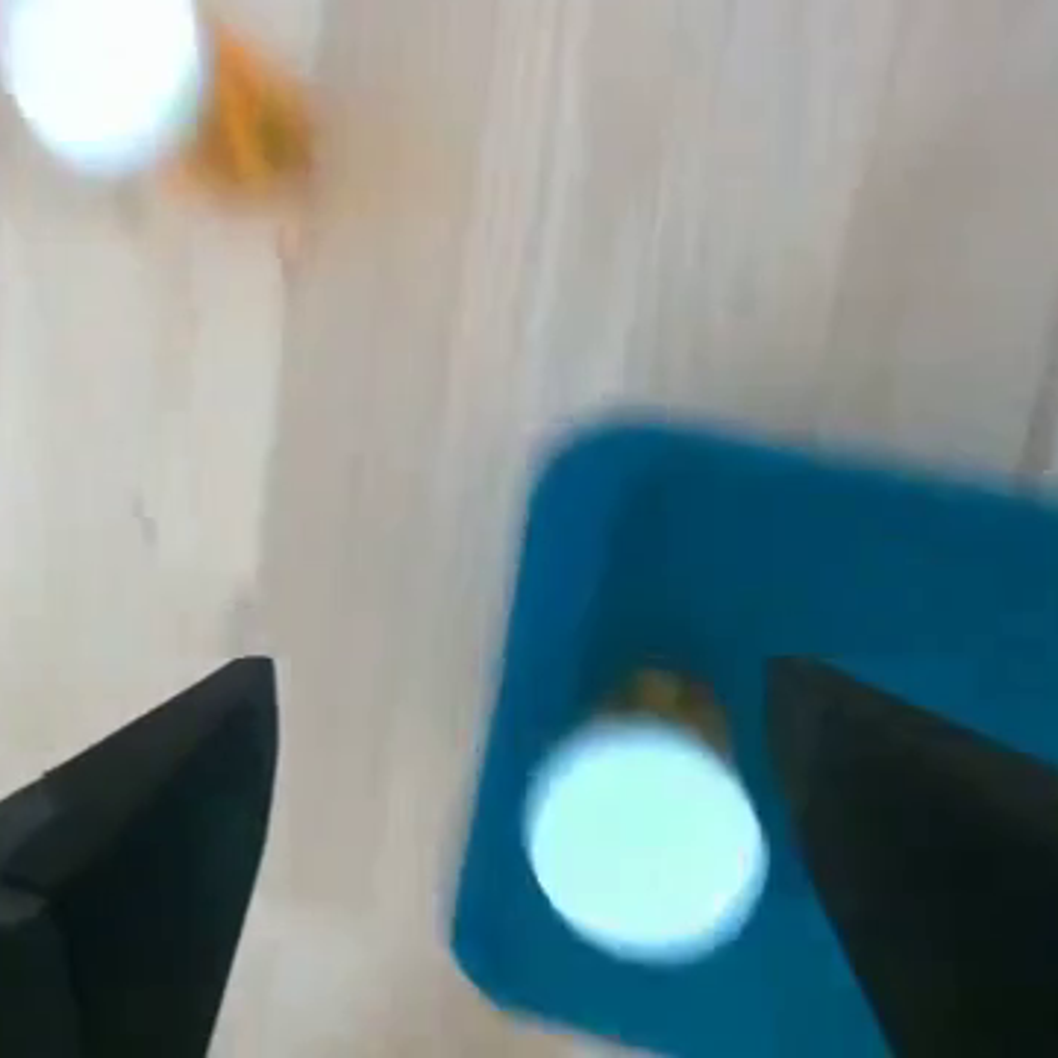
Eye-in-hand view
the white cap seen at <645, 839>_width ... 44 mm
